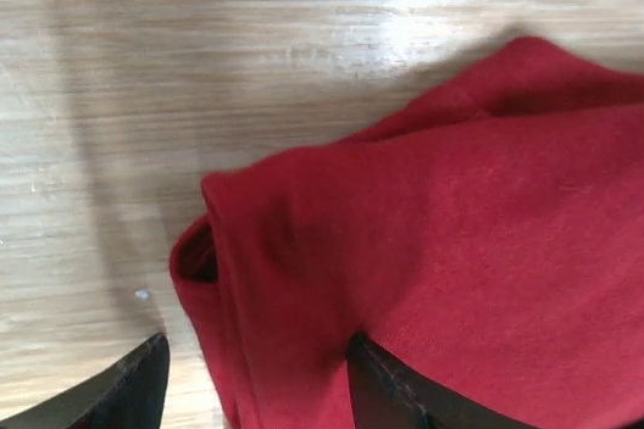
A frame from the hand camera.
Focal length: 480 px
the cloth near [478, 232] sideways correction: right: 0.06 metres
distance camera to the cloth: 0.13 metres
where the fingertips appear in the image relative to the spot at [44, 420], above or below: above
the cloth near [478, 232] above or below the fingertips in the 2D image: above
